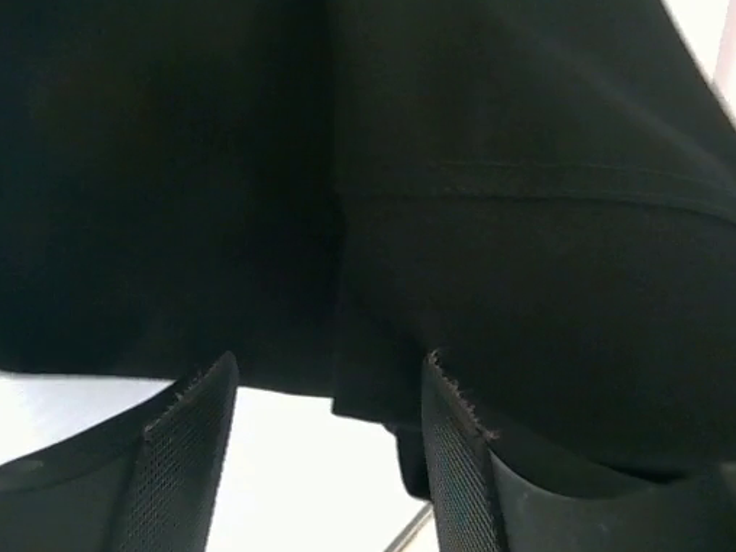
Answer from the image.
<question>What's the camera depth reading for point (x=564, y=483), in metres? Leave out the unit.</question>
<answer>0.068</answer>
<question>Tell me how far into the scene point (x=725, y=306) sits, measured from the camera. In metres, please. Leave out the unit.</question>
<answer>0.152</answer>
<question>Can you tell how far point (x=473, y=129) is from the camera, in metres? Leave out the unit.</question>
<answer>0.153</answer>
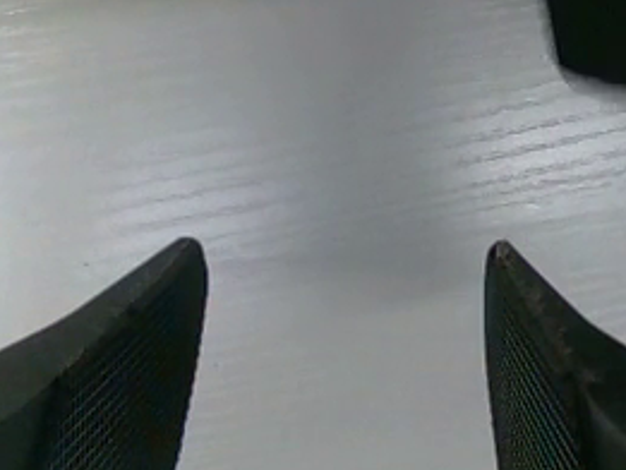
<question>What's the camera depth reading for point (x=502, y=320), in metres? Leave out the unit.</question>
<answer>0.120</answer>
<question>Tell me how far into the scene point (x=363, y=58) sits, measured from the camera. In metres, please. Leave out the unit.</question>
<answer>0.212</answer>
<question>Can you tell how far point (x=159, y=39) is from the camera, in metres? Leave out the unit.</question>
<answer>0.203</answer>
